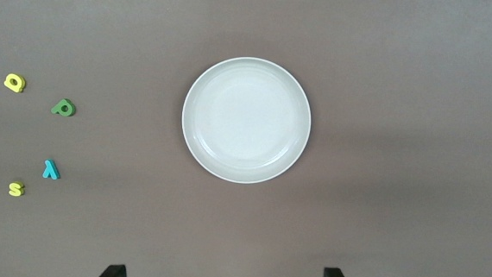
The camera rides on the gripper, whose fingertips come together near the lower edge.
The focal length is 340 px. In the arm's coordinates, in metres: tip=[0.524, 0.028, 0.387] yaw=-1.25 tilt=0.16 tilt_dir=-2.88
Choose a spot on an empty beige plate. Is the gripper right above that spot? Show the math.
Empty beige plate: at (246, 120)
Spot straight below the gripper: (243, 124)
Error right in the image ≈ 0.006 m
Error up in the image ≈ 0.008 m
Image right, in the arm's axes = (cos(yaw), sin(yaw)) = (cos(-1.25), sin(-1.25)) = (0.315, -0.949)
Image up, in the arm's axes = (-sin(yaw), cos(yaw)) = (0.949, 0.315)
Move = error right × image right + error up × image up = 0.006 × (0.315, -0.949) + 0.008 × (0.949, 0.315) = (0.009, -0.003) m
Target = tip + move = (0.524, 0.028) + (0.009, -0.003) = (0.533, 0.025) m
Distance to move = √(0.009² + (-0.003)²) = 0.009 m
Lined up (within 0.02 m)? 0.009 < 0.02, so yes
